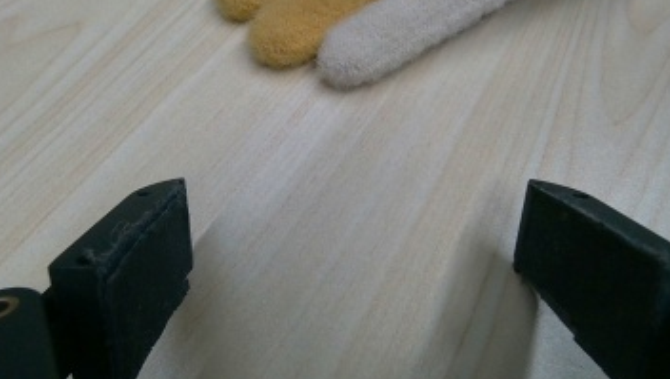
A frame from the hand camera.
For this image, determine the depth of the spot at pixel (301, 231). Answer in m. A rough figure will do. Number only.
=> 0.11
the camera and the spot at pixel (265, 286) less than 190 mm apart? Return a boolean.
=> true
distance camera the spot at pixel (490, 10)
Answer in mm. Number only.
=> 140
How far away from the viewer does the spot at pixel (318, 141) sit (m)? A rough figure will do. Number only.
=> 0.12
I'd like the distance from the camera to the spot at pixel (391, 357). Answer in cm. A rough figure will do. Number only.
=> 9
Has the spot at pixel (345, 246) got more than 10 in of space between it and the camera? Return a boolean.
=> false
